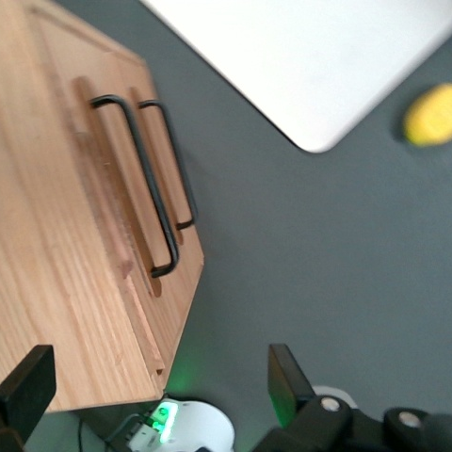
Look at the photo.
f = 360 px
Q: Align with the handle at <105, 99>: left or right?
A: Left
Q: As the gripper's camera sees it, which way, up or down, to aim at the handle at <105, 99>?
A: Up
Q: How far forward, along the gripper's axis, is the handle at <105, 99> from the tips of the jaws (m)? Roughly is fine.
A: 0.18 m
